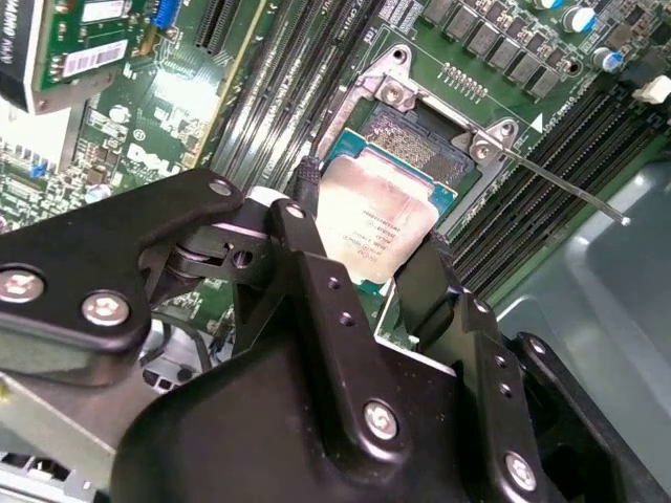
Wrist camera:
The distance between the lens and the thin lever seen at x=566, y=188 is 14.0 centimeters.
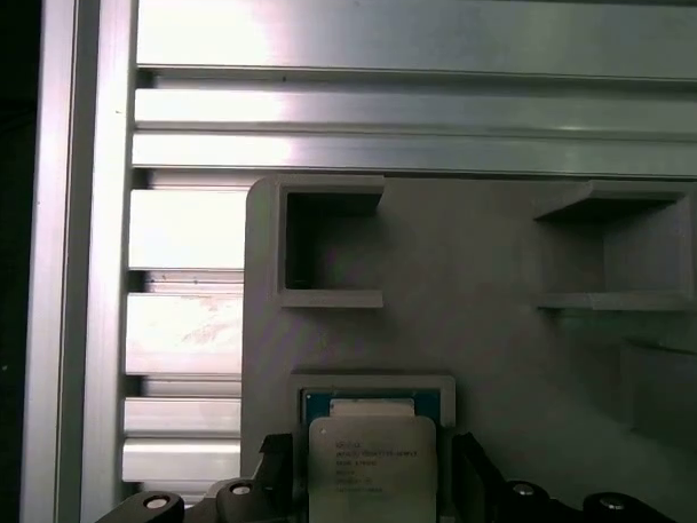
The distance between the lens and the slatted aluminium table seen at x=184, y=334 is 17.2 centimeters.
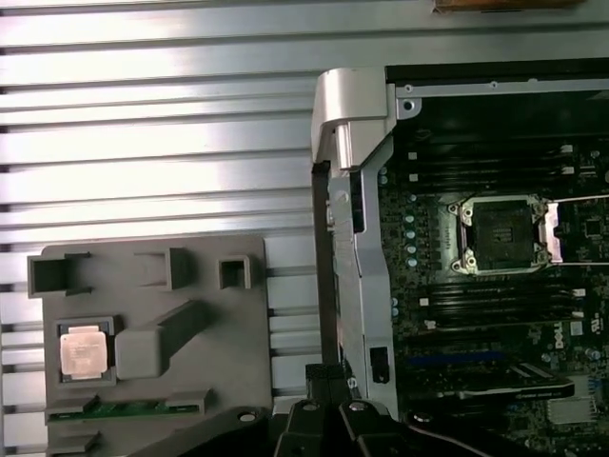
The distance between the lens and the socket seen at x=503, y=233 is 36.1 centimeters.
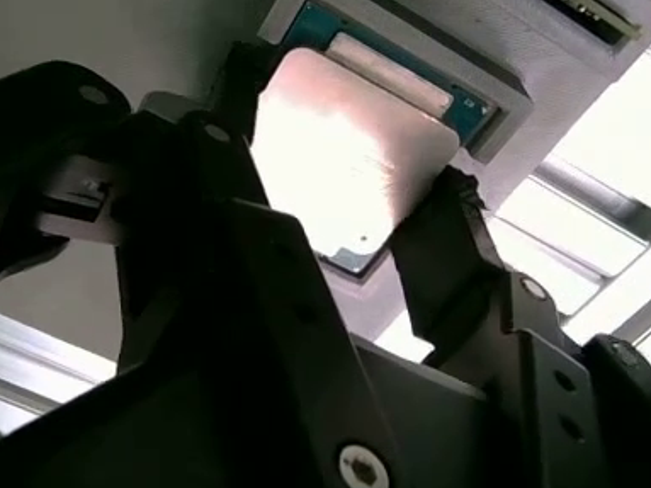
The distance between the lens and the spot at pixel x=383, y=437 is 6.9 centimeters.
